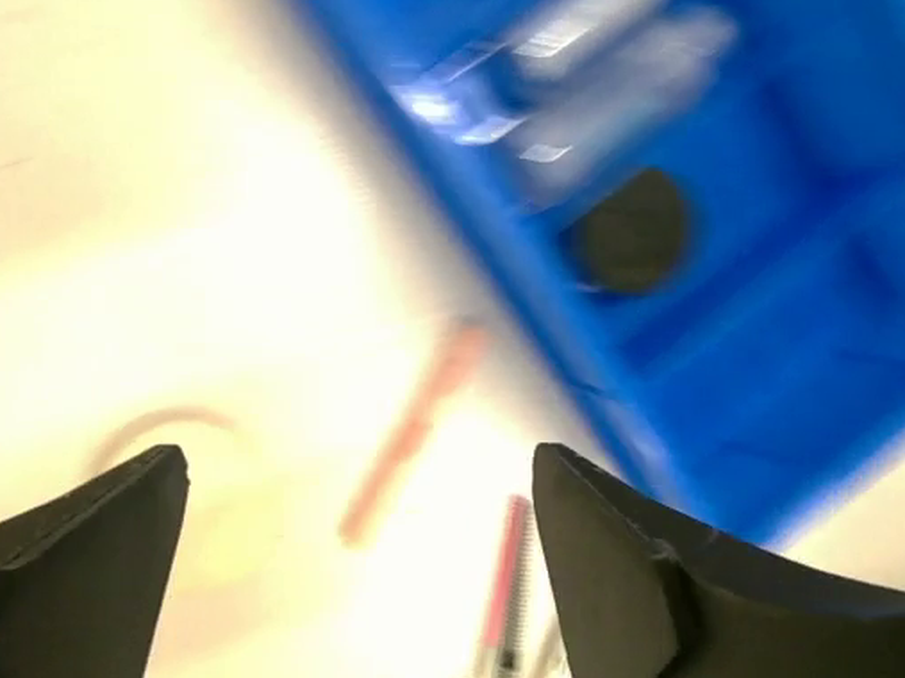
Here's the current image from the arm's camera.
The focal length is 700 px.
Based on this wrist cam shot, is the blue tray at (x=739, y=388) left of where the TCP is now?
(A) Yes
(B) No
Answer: (B) No
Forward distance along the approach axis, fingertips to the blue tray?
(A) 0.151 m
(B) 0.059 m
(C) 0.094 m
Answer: (A) 0.151 m
